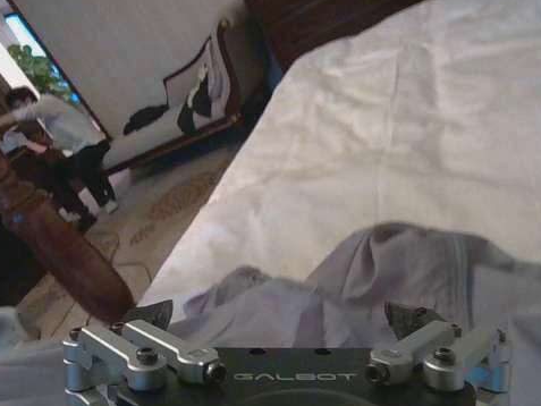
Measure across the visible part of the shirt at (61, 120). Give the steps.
True size ~ 28.9 cm
Edge pixels: (51, 135), (72, 107)
Apparent size = sqrt((72 - 51)**2 + (135 - 107)**2) = 35 px
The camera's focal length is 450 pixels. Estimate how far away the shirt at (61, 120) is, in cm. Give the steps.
Depth = focal length * true size / apparent size = 450 * 28.9 / 35 = 371.6 cm
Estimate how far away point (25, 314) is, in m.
2.75
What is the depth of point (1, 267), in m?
3.06
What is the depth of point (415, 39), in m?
1.14
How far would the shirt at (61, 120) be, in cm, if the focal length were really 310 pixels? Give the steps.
Depth = focal length * true size / apparent size = 310 * 28.9 / 35 = 256.0 cm
